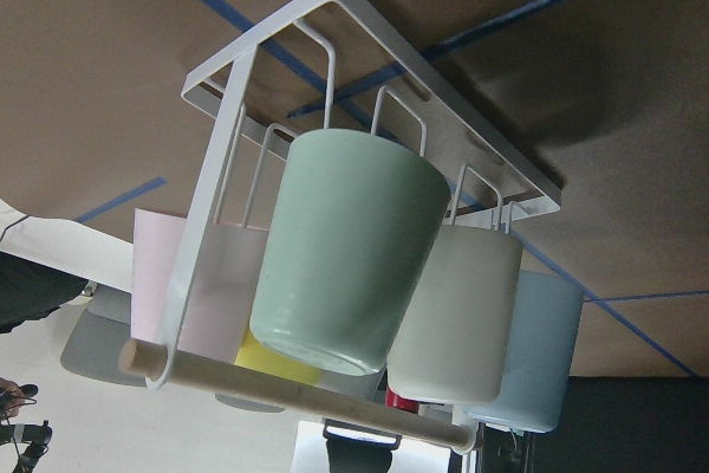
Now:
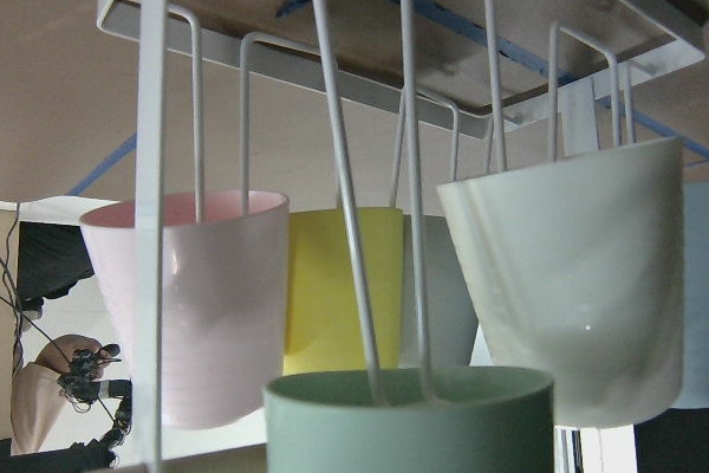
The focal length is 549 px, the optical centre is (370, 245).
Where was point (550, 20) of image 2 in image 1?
[461, 160]
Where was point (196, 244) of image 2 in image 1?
[210, 232]
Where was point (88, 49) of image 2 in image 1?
[159, 108]
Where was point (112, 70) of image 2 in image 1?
[168, 126]
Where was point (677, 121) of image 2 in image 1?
[560, 262]
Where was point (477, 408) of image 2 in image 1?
[353, 310]
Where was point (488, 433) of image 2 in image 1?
[356, 324]
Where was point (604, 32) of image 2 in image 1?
[497, 178]
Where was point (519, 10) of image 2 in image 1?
[444, 150]
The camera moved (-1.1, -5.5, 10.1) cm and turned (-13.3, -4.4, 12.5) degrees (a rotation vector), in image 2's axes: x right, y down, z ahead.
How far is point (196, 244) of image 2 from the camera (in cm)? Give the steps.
Same point in image 1: (210, 232)
Lens distortion: small
Without the rotation = (210, 232) rotated by (13.3, 4.4, -12.5) degrees = (238, 135)
Shift in y = 135 - 244 = -109 px
Pixels from centre = 135 - 245 = -110 px
Depth = (focal length · move down - pixels from centre · move ahead) / shift = (549 · (-5.5) - (-110) · 10.1) / (-109) = (-3019.5 - (-1111)) / (-109) = -1908.5 / (-109) = 17.5 cm
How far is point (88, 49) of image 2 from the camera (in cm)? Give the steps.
Same point in image 1: (159, 108)
Lens distortion: small
Without the rotation = (159, 108) rotated by (13.3, 4.4, -12.5) degrees = (152, 18)
Shift in x = 152 - 88 = 64 px
Pixels from centre = 152 - 370 = -218 px
Depth = (focal length · move right - pixels from centre · move ahead) / shift = (549 · (-1.1) - (-218) · 10.1) / 64 = (-603.9 - (-2201.8)) / 64 = 1597.9 / 64 = 25.0 cm
